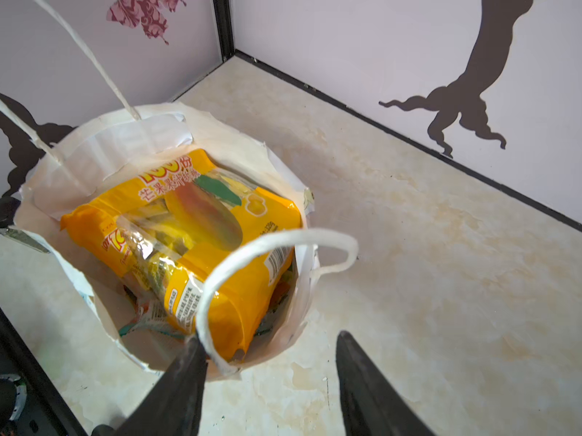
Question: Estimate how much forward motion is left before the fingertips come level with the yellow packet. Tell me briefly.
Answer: Looks like 0.093 m.

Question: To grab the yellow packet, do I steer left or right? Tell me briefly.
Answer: I'm going with left.

